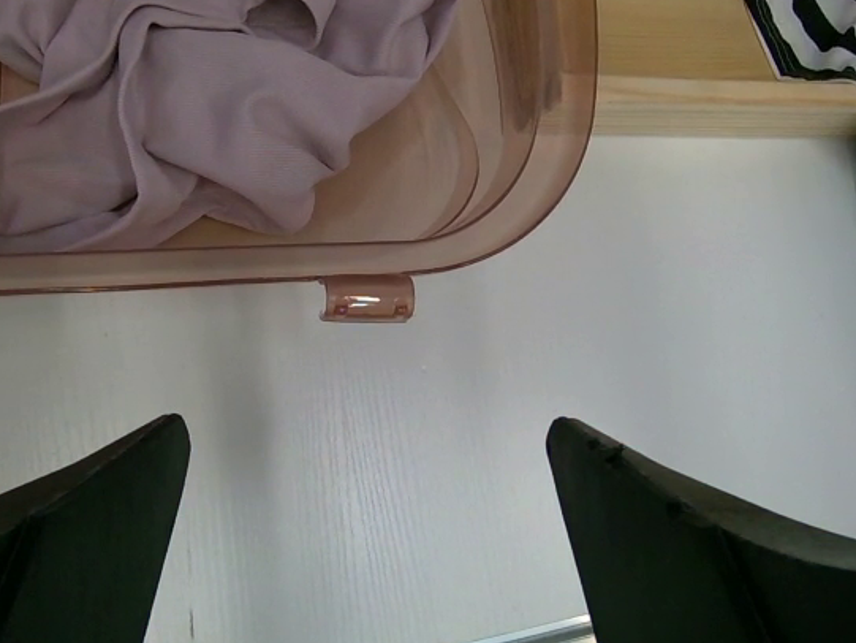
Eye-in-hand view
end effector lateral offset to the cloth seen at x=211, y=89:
3.1 inches left
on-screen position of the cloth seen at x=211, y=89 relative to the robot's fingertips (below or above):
above
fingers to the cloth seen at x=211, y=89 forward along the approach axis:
7.9 inches
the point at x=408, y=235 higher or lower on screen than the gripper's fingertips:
higher
